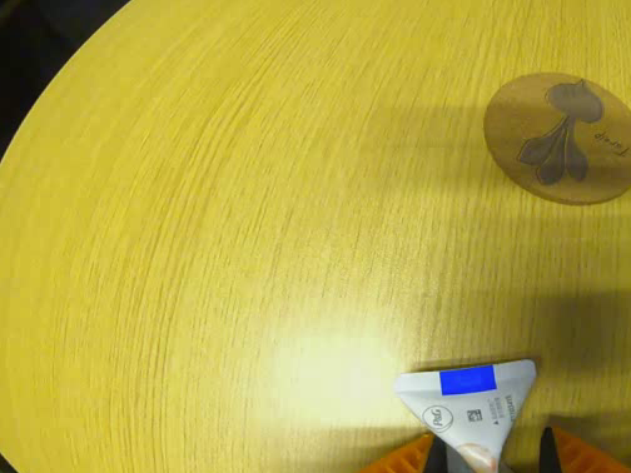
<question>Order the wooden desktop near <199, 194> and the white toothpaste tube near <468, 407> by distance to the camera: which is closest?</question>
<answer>The white toothpaste tube is nearer.</answer>
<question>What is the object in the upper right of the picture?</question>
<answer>A round brown coaster</answer>
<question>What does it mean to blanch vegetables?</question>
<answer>Boil them briefly, then cool them in ice water</answer>
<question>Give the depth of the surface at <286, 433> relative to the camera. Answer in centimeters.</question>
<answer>The camera is 14.3 centimetres from the surface at <286, 433>.</answer>
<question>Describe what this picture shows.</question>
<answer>A light wood-grain tabletop with a curved edge fills most of the view, with a bright reflection on its surface. A disc with a plant design rests on it, and a white tube lies near orange gripper fingers at the bottom.</answer>
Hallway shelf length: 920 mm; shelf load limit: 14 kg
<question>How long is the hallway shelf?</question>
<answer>920 mm</answer>
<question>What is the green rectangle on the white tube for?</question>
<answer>The rectangle on the white tube is blue, not green, and its purpose isn't shown.</answer>
